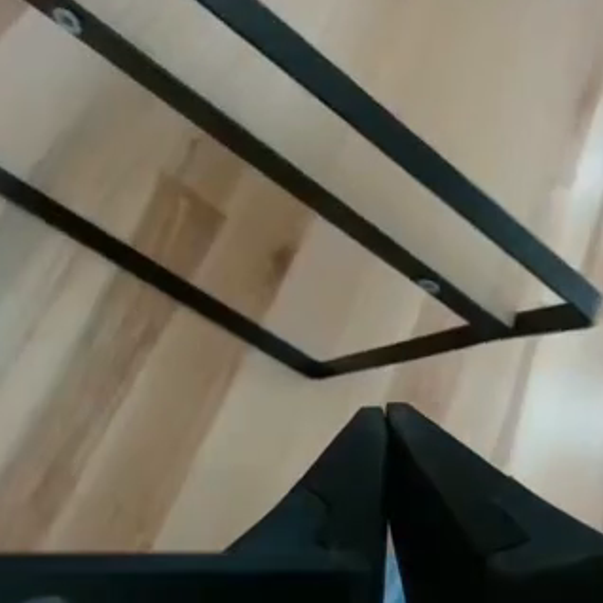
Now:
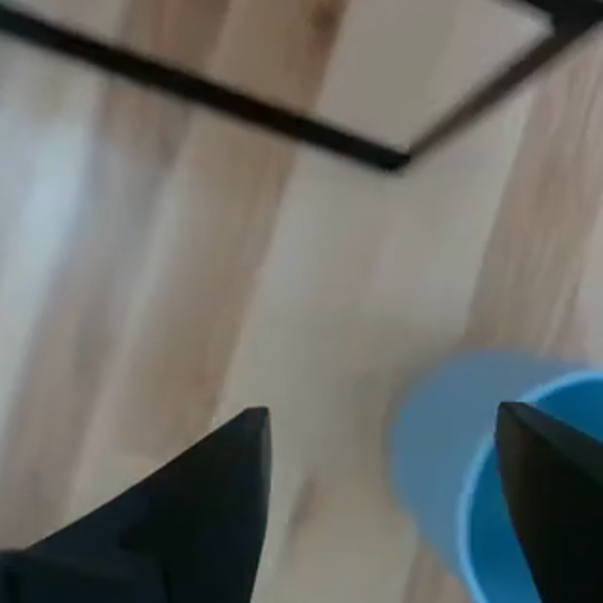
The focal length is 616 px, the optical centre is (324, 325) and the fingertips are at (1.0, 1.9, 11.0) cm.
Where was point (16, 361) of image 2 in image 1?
out of view
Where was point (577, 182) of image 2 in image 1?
[435, 388]
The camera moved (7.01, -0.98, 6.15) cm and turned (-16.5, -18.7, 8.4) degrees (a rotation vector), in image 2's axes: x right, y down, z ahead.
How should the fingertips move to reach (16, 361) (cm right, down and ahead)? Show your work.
In image 1: out of view, so can't triangulate
Estimated depth ≈ 23.1 cm
Right of the camera = (x − centre x) × depth ÷ focal length = (16 − 324) × 23.1 ÷ 616 = -11.6 cm
Down from the camera = (y − centre y) × depth ÷ focal length = (361 − 325) × 23.1 ÷ 616 = 1.4 cm
From the fingertips = (right, down, depth) − fingertips = (-11.6, 1.4, 23.1) − (1.0, 1.9, 11.0) = (-12.6, -0.5, 12.1) cm
Between the fingers? no
